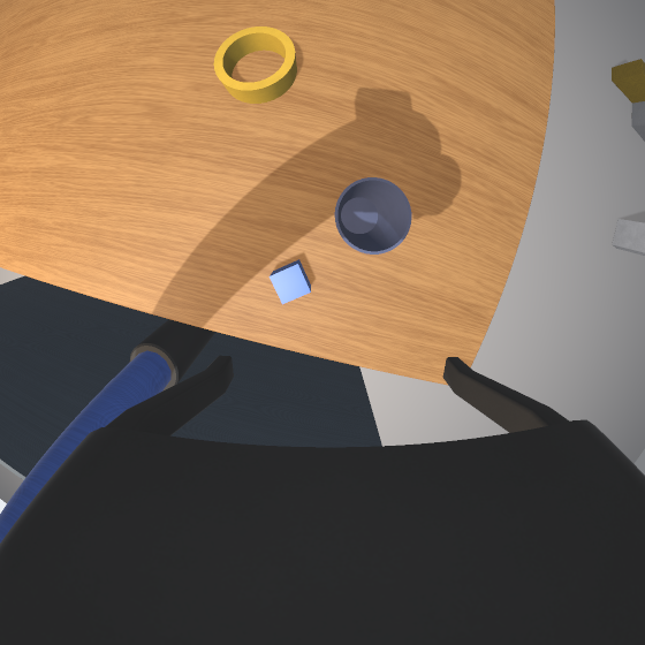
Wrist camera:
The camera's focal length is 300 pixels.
Please report the distance between the lens and the cube at [290, 281].
Options: 707 mm | 362 mm
Answer: 362 mm
How far away does the cup at [373, 215] sit from the point where this was shot?
Options: 245 mm | 162 mm | 107 mm | 370 mm
Answer: 370 mm
Could you estimate how far the point at [458, 271] is from the camera?
Options: 402 mm | 183 mm | 83 mm | 38 mm
Answer: 402 mm
What's the distance to the point at [225, 51] from the camera position?
Options: 1466 mm | 812 mm | 450 mm | 249 mm
Answer: 249 mm
